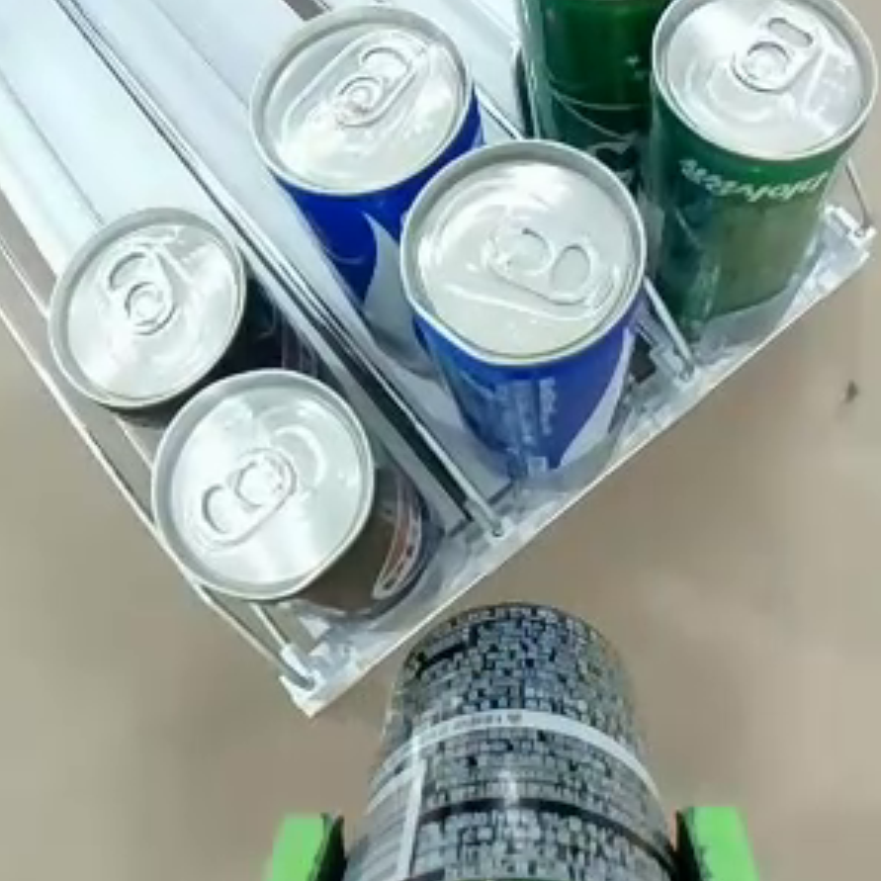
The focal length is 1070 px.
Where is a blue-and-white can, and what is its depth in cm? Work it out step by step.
Position in the image: (526, 253)
Edges: (413, 311), (636, 311)
Size in pixels = 636 - 413 = 223 px
Real size ~ 4.6 cm
Depth = focal length * real size / size in pixels = 1070 * 4.6 / 223 = 22.1 cm
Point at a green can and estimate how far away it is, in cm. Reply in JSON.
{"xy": [763, 63], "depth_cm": 22.3}
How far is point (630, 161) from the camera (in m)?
0.303
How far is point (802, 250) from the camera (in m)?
0.284
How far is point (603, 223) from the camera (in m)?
0.219
